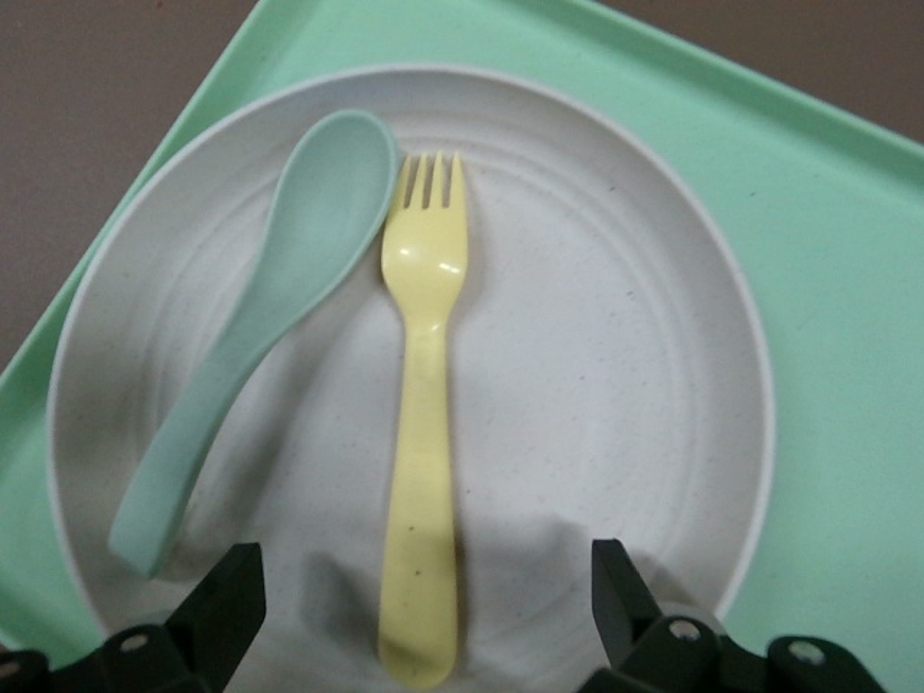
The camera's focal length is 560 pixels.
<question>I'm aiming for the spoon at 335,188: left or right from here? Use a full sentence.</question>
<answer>To reach the spoon at 335,188, the hand has to go left.</answer>
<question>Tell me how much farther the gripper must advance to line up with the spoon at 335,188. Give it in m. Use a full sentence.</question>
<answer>Projected onto the approach axis, the distance from the fingertips to the spoon at 335,188 comes to 0.020 metres.</answer>
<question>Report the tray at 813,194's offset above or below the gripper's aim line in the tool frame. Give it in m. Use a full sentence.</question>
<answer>In the end effector's frame, the vertical correction needed to align with the tray at 813,194 is 0.107 metres up.</answer>
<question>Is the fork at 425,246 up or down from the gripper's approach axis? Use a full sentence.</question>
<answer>In the gripper's frame, pointing straight at the fork at 425,246 requires the gripper to move up.</answer>
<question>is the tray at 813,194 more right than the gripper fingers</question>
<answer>yes</answer>
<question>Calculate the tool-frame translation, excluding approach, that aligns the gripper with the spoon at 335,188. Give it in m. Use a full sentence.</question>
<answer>In the end effector's frame, pointing the fingers straight at the spoon at 335,188 calls for a shift of 0.029 metres left and 0.107 metres up.</answer>
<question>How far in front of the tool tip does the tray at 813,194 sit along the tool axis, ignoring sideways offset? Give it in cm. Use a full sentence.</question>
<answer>For the fingertips to be even with the tray at 813,194, the arm must advance 2.6 centimetres.</answer>
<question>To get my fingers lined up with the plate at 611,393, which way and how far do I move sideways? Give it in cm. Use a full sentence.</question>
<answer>The side offset from the fingertips to the plate at 611,393 works out to 5.4 centimetres right.</answer>
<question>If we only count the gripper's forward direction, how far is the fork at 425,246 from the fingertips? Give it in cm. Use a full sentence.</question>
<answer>The fork at 425,246 lies ahead of the gripper tips, along the gripper axis, by 1.5 centimetres.</answer>
